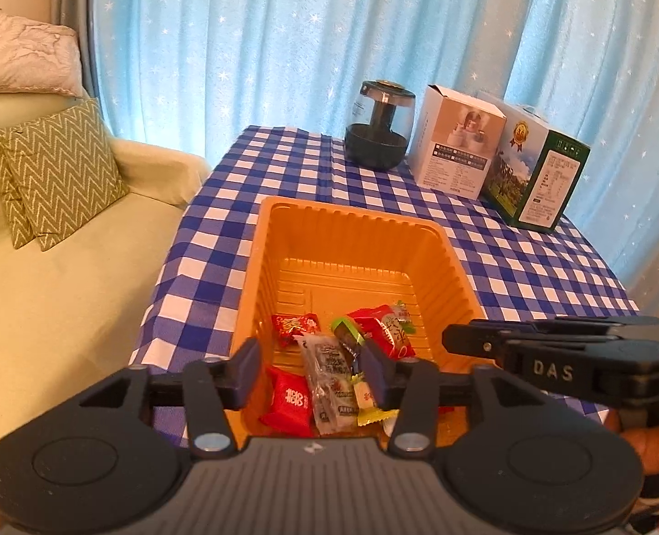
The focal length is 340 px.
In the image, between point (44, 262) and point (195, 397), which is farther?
point (44, 262)

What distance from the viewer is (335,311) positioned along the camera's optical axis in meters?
0.348

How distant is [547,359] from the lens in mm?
126

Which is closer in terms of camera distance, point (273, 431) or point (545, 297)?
point (273, 431)

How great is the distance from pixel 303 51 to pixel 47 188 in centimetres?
82.1

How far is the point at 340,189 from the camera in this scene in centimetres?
54.5

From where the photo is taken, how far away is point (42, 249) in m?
0.720

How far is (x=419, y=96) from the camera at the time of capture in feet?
2.648

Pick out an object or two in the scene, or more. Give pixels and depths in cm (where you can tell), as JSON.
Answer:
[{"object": "red packet", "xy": [292, 398], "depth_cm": 23.6}, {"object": "pale sofa", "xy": [62, 293], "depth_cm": 64.9}, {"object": "white box", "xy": [456, 143], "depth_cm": 56.4}, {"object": "clear packet", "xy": [329, 384]}, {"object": "orange plastic tray", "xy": [349, 229], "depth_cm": 38.3}, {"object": "dark glass jar", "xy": [381, 127]}]

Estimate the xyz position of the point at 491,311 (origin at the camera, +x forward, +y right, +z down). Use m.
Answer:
(0.392, 0.205, 0.056)

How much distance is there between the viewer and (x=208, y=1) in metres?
0.713

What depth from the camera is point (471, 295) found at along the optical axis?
0.310 metres

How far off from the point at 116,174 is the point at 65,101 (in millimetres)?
332

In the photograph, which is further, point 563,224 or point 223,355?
point 563,224

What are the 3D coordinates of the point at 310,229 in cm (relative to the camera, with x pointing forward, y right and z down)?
(37.8, -2.1, -4.2)

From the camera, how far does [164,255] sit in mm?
836

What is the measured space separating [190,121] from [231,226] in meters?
0.806

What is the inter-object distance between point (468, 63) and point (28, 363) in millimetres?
1210
